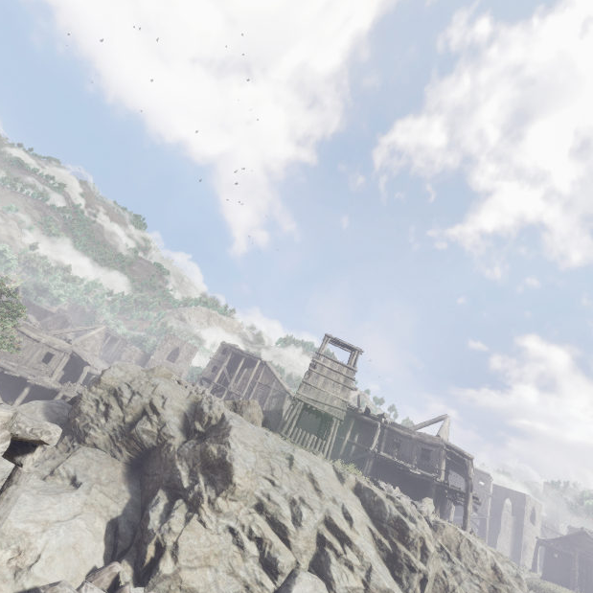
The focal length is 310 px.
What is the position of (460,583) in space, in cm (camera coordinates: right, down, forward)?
(726, 1284, 1351)

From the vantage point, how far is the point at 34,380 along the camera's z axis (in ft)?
75.1

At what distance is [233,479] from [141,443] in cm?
518

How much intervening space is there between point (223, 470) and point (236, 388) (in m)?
32.2

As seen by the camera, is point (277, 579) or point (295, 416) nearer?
point (277, 579)

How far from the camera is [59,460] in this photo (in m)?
12.6

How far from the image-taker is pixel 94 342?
3123 centimetres

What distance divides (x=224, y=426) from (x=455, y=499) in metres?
25.6

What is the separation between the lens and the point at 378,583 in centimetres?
1157

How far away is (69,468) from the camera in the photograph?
12.0 metres

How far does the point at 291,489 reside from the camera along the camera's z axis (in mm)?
12447

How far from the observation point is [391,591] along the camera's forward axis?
38.4 feet

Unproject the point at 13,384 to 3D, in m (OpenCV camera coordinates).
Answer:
(-22.87, 7.30, 24.53)

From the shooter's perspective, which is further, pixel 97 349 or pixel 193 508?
pixel 97 349

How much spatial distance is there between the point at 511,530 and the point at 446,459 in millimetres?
46096

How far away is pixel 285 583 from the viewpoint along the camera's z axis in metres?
10.3

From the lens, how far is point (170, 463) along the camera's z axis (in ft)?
40.4

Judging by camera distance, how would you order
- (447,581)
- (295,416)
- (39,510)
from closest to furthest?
1. (39,510)
2. (447,581)
3. (295,416)

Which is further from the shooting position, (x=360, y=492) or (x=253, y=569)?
(x=360, y=492)

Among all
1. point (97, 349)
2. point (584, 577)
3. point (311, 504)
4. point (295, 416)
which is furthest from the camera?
point (584, 577)

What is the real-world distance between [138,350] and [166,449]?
45802 mm

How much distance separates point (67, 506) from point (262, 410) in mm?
31163

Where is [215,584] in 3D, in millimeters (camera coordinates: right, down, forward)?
(-2532, 9023, 9400)
